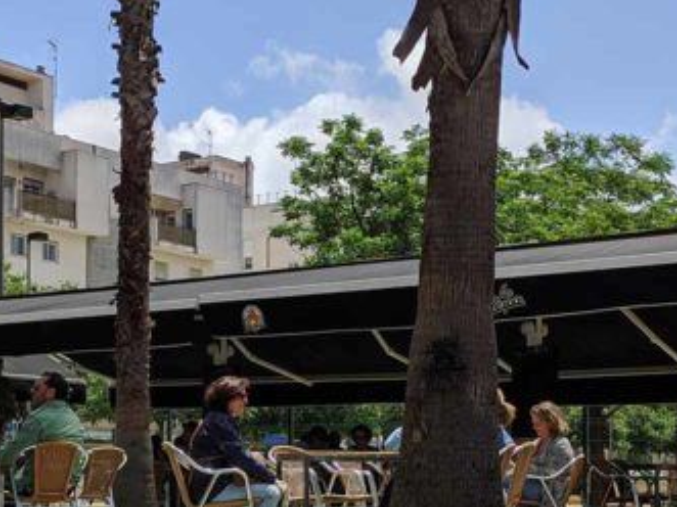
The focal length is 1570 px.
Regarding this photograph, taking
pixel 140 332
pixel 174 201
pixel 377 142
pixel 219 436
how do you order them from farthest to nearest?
pixel 174 201 → pixel 377 142 → pixel 140 332 → pixel 219 436

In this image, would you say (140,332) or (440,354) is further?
(140,332)

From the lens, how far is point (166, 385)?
737 inches

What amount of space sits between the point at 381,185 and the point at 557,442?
30349 mm

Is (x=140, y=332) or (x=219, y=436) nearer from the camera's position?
(x=219, y=436)

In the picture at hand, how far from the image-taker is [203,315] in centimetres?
1394

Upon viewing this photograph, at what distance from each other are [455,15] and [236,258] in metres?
64.5

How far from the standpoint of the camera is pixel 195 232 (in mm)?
67473

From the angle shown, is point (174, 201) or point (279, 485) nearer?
point (279, 485)

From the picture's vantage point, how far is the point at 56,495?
10386 mm

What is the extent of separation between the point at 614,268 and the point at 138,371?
4833 millimetres

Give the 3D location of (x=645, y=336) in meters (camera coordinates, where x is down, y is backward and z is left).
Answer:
(0.74, -14.16, -2.73)

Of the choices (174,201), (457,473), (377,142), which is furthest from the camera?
(174,201)

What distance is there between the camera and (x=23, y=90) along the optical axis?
222 feet

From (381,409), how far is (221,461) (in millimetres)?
40903

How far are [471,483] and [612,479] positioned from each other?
7.02m

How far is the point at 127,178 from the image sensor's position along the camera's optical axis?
1496 cm

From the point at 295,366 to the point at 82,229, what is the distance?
147 ft

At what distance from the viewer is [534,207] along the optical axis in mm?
42436

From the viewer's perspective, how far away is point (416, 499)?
21.8ft

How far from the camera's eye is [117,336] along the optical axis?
14412 mm

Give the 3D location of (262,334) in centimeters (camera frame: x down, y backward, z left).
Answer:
(73, -1406, 68)

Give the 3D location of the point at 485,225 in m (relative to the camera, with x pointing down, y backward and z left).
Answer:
(-0.12, -6.78, -0.63)
